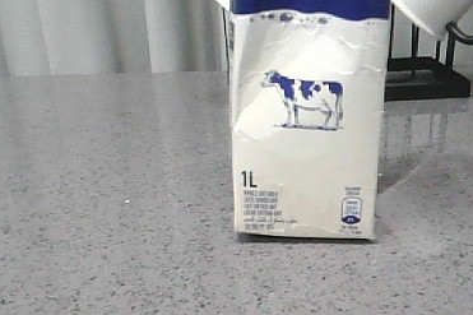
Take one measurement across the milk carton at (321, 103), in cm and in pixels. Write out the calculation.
Physical size ≈ 7.2 cm
Edges: (230, 102), (382, 104)
Apparent size = √((382 - 230)² + (104 - 102)²) = 152 px
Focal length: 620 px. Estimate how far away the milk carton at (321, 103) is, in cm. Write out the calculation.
Depth = focal length · physical size / apparent size = 620 · 7.2 / 152 = 29.4 cm
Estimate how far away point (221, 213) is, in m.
0.369
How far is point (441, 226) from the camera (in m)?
0.343
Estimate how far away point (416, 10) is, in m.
0.533
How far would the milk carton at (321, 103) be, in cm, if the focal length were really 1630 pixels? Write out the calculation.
Depth = focal length · physical size / apparent size = 1630 · 7.2 / 152 = 77.2 cm
